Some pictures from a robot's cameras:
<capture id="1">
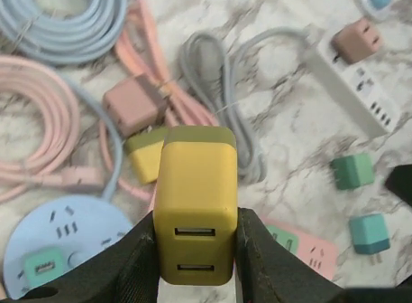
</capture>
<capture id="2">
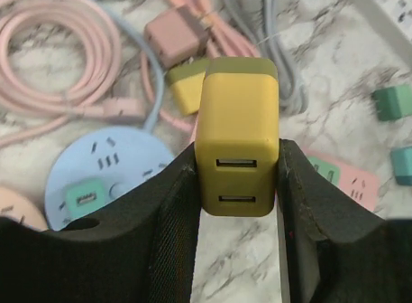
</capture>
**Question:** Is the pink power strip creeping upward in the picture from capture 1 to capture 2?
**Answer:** yes

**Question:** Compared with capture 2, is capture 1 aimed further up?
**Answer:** yes

